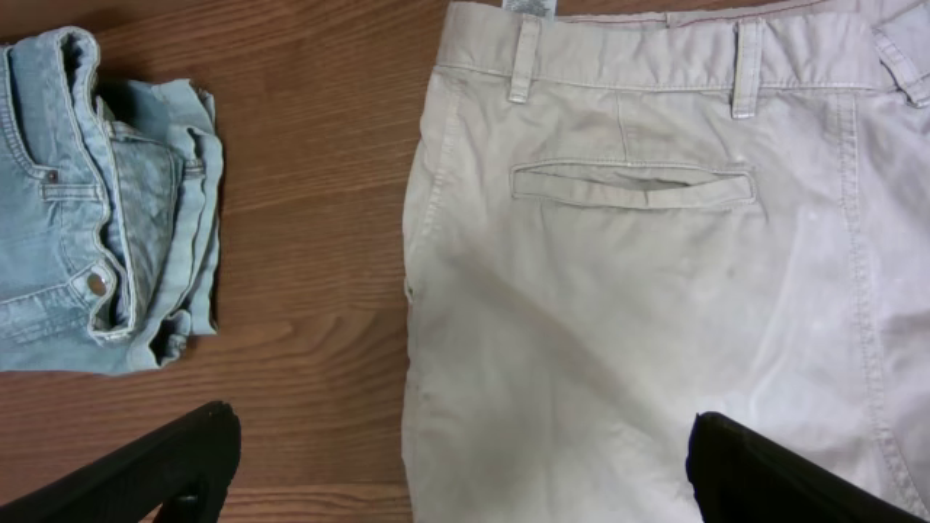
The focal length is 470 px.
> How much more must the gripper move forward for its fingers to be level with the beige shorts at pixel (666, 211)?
about 22.1 cm
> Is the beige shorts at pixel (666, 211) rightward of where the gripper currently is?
yes
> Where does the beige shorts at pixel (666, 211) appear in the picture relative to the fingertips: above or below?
above
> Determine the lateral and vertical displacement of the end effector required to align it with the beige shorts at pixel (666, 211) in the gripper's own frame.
right: 13.0 cm, then down: 3.3 cm
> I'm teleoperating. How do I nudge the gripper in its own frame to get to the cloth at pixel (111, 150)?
left: 23.1 cm, then up: 0.4 cm, then forward: 23.3 cm
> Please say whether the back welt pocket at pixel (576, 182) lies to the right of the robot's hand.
yes
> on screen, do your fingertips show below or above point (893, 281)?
below
